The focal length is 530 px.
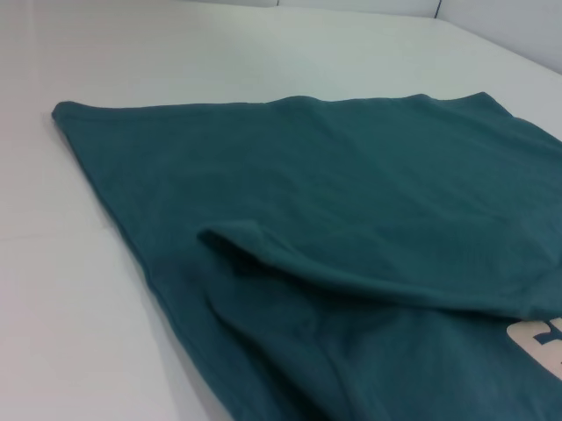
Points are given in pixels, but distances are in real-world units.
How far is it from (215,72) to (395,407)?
1.488 feet

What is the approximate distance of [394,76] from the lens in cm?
72.9

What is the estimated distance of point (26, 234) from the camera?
317 millimetres

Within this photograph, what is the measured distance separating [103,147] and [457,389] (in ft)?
0.989

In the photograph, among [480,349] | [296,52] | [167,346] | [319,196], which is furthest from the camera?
[296,52]

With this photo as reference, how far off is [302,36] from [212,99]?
13.03 inches

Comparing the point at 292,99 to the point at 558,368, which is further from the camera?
the point at 292,99

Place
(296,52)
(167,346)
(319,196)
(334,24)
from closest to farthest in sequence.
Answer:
(167,346), (319,196), (296,52), (334,24)

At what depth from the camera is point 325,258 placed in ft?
1.141

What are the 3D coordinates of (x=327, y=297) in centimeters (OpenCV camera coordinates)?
(3.1, 4.9, 31.3)

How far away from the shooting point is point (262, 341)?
27.5cm

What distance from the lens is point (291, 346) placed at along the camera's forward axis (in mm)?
276

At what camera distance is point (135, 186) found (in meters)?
0.380

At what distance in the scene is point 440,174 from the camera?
19.26 inches

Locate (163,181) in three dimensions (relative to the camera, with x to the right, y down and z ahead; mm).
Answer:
(-82, -24, 391)

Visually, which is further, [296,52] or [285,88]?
[296,52]

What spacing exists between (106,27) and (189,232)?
0.441 meters

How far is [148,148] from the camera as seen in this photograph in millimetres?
430

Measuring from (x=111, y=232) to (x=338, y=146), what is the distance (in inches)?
9.53

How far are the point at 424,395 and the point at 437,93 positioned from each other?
1.691 ft

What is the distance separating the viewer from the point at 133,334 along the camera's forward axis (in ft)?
0.883

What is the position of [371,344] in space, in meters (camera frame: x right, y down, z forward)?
(0.051, 0.070, 0.289)

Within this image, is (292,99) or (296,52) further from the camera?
(296,52)
